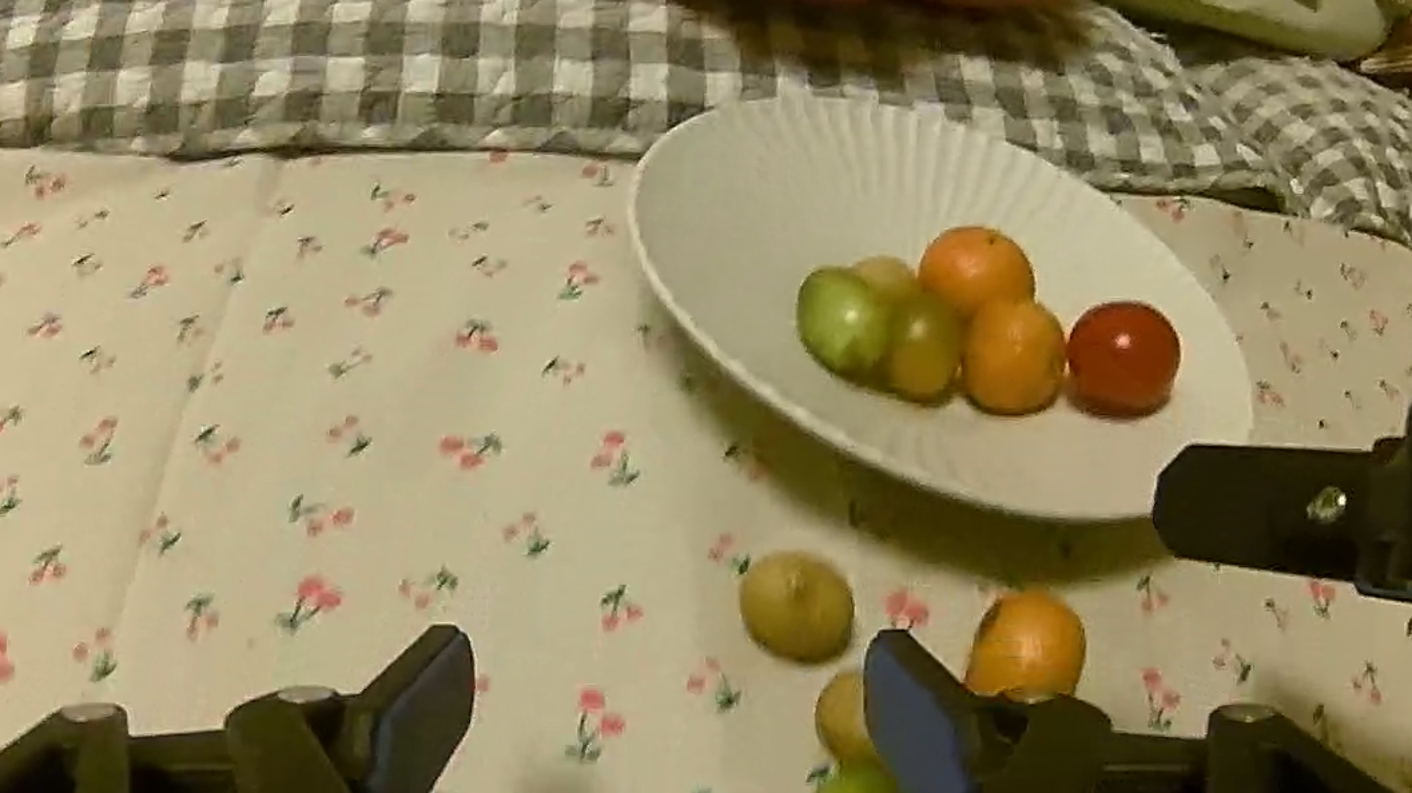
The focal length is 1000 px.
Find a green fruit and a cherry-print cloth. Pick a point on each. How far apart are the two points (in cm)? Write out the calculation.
Green fruit: pixel (842, 317), depth ≈ 27.7 cm
Cherry-print cloth: pixel (175, 451), depth ≈ 25.5 cm
Gap in the image plane ≈ 19.0 cm
Depth gap = 27.7 - 25.5 = 2.2 cm
Straight-line distance = √(gap in the image plane² + depth gap²) = √(19.0² + 2.2²) = 19.1 cm
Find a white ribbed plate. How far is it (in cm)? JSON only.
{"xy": [762, 183], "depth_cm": 33.5}
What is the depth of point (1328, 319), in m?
0.388
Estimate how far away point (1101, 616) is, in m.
0.251
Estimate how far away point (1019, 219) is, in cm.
35.7
